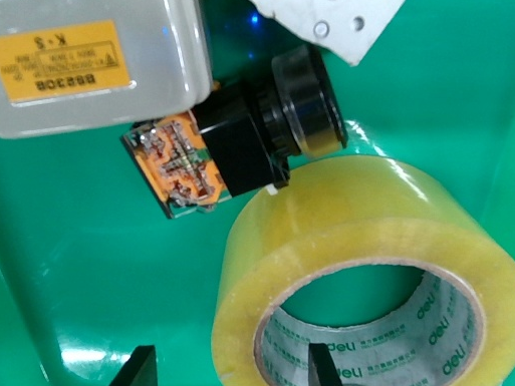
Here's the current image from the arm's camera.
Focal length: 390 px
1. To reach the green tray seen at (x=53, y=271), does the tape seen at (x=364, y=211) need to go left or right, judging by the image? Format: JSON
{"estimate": "left"}
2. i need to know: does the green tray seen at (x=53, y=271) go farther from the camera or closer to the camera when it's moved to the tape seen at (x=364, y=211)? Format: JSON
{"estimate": "closer"}
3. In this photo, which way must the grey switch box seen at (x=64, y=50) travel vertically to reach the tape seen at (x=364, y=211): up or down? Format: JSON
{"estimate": "down"}
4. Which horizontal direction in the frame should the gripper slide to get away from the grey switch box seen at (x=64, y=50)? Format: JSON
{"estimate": "right"}
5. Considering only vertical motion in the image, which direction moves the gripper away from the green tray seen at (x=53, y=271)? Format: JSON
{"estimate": "down"}
